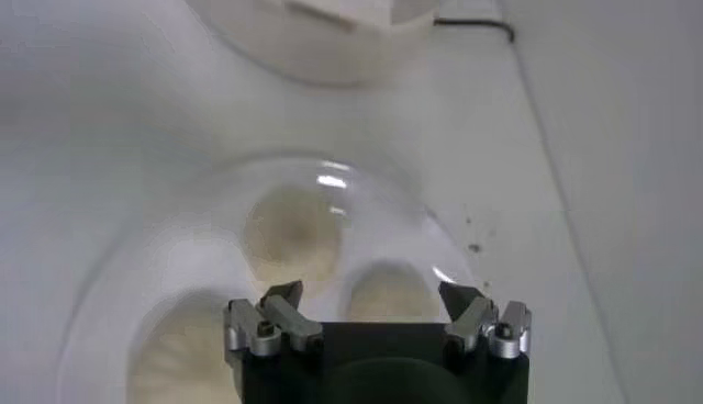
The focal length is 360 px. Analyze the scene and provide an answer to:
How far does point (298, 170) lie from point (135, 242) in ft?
0.433

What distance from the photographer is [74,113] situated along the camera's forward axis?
0.279 metres

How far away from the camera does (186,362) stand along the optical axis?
252 millimetres

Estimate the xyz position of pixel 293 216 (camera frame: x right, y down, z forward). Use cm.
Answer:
(-5.2, 1.1, 30.1)

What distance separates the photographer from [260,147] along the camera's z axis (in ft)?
1.033

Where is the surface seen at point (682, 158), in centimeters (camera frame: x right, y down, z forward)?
(29.8, -4.1, 32.5)

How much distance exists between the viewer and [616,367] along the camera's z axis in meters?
0.359

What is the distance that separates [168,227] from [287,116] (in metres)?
0.140

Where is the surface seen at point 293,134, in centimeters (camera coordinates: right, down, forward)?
(-5.6, -6.3, 32.7)

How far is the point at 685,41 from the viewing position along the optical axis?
326 millimetres

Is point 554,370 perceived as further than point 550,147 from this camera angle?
No

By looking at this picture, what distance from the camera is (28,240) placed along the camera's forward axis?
0.248 meters

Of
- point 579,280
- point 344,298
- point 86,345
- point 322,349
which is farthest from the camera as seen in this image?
point 579,280

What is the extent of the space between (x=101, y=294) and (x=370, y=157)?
0.236 m

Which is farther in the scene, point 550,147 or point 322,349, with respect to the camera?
point 550,147

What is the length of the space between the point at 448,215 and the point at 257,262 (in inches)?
7.21

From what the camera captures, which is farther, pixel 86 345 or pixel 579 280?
pixel 579 280

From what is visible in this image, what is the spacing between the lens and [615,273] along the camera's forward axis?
1.244 ft

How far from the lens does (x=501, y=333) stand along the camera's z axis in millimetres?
152

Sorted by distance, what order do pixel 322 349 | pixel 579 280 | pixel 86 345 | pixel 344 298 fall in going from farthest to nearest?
pixel 579 280 → pixel 344 298 → pixel 86 345 → pixel 322 349

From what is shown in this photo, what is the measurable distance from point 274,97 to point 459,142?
7.67 inches

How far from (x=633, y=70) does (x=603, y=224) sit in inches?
6.41

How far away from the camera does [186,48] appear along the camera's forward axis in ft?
1.052
